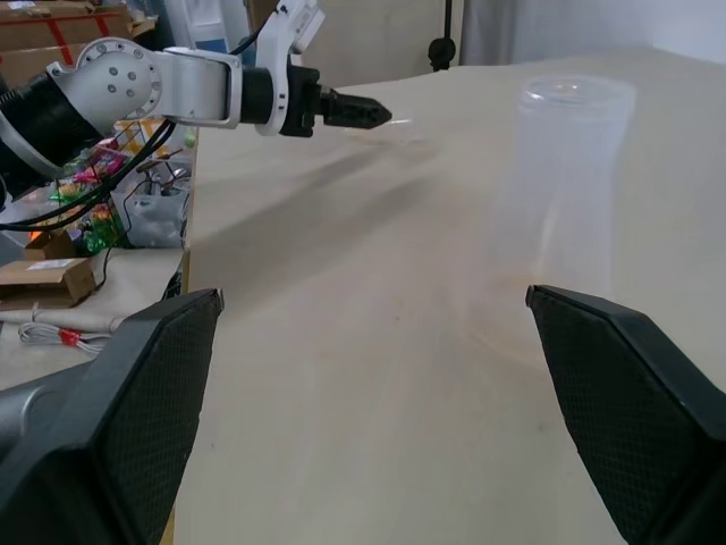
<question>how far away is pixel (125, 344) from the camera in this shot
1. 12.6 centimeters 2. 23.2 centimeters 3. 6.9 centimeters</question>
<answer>3. 6.9 centimeters</answer>
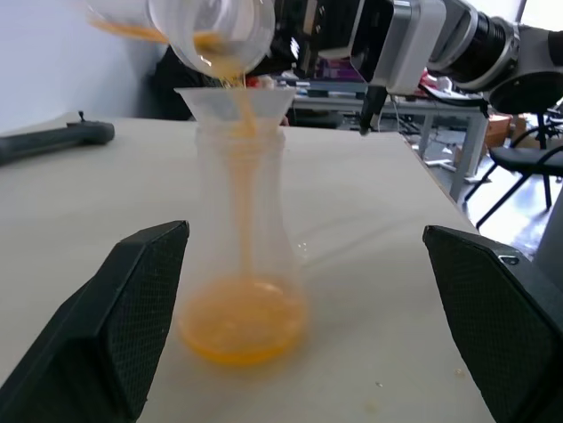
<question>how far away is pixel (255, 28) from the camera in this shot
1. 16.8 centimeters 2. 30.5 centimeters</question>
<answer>1. 16.8 centimeters</answer>
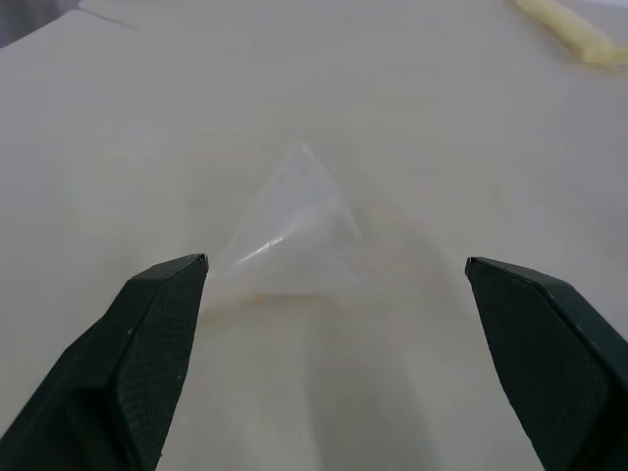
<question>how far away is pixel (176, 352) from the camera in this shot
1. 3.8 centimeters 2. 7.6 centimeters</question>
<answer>2. 7.6 centimeters</answer>
